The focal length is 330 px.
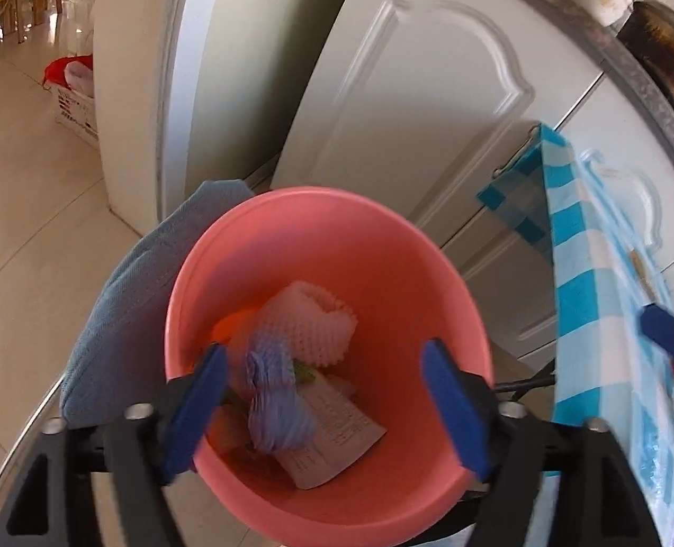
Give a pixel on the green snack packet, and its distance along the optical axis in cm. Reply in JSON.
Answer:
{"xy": [304, 373], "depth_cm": 29.0}

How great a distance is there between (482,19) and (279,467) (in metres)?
0.603

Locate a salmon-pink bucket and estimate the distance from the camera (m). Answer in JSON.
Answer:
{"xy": [331, 201], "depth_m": 0.222}

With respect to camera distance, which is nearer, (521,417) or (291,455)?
(521,417)

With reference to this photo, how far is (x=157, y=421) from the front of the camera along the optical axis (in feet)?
0.220

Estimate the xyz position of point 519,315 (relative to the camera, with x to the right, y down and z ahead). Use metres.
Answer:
(0.444, 0.104, 0.695)

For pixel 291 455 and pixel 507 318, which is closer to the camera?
pixel 291 455

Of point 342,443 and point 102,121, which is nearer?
point 342,443

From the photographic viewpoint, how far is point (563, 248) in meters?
0.264

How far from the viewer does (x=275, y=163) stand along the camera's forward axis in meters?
0.858

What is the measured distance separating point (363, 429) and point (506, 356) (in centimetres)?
77.7

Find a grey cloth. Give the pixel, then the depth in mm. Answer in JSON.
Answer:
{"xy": [128, 295], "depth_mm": 162}

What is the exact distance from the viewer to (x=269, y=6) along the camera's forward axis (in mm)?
381

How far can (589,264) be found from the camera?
22.0cm

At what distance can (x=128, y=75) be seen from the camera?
12.84 inches

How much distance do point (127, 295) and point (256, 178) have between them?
0.712 metres

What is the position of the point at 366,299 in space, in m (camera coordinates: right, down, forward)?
(0.026, 0.024, 0.291)

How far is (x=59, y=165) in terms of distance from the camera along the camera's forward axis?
64.9 cm

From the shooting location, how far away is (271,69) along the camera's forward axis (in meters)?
0.533

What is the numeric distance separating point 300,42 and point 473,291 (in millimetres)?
664

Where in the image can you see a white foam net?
(307, 316)
